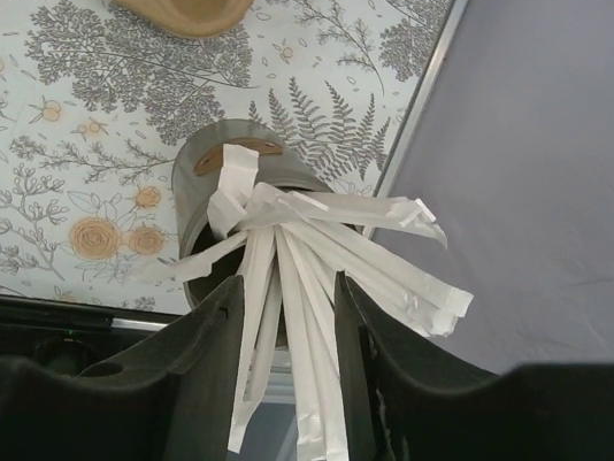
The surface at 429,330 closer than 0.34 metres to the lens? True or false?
True.
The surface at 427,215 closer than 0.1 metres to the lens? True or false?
False.
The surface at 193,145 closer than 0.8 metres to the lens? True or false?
True.
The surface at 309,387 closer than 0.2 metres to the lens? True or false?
False.
